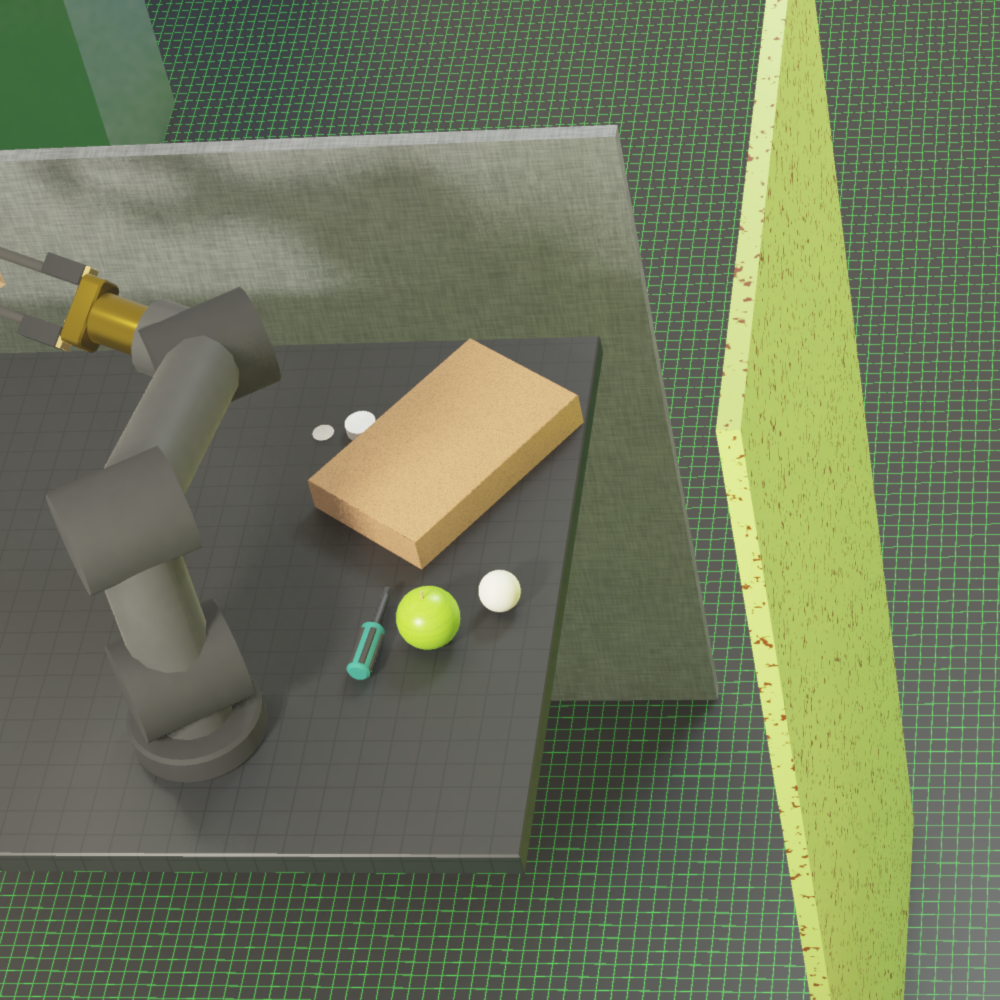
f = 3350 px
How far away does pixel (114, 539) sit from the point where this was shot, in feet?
10.3
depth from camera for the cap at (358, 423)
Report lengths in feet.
12.0
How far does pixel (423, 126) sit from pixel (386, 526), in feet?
6.6
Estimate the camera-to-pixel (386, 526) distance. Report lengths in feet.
11.5
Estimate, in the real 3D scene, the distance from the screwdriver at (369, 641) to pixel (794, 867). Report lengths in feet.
1.7
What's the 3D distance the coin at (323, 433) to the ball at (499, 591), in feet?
1.2
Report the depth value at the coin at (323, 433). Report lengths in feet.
12.0
